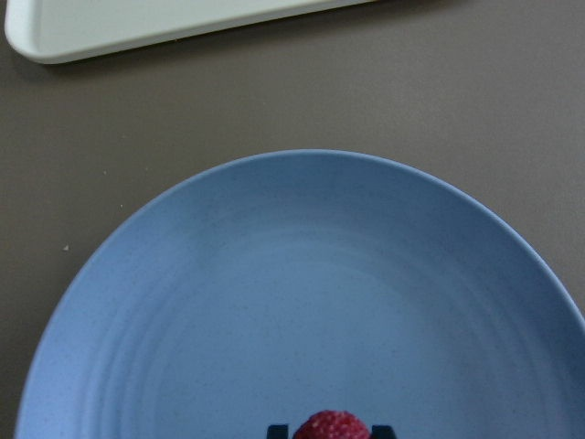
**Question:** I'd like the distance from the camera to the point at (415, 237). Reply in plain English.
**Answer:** Somewhere near 192 millimetres.

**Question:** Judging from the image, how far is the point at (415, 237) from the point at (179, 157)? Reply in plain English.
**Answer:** Just about 132 millimetres.

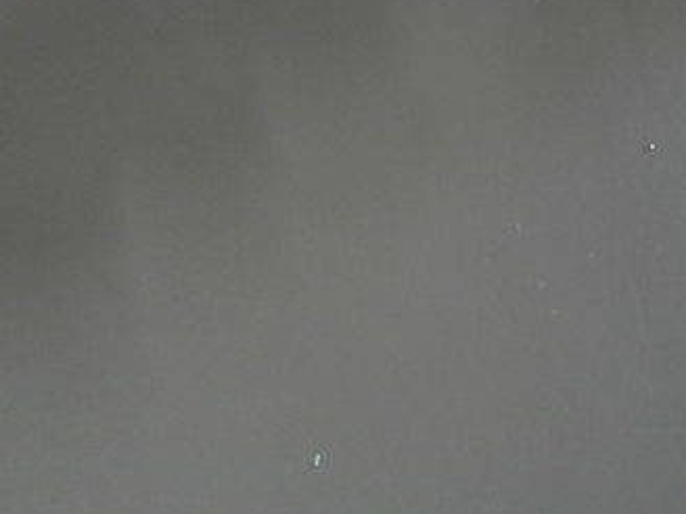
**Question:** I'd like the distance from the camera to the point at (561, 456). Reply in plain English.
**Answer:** Somewhere near 356 millimetres.

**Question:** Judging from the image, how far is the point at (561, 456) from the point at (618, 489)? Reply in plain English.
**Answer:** Just about 24 millimetres.

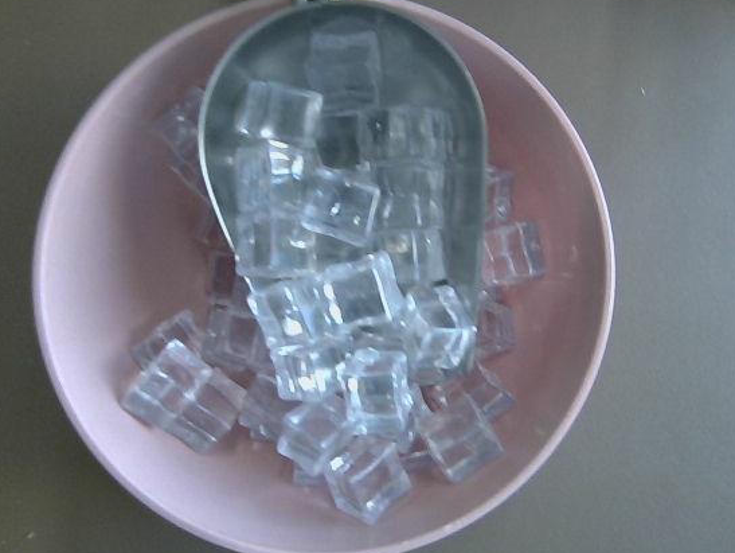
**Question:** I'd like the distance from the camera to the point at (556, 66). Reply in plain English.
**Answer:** Somewhere near 324 millimetres.

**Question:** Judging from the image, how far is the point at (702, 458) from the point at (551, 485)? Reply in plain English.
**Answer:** Just about 81 millimetres.

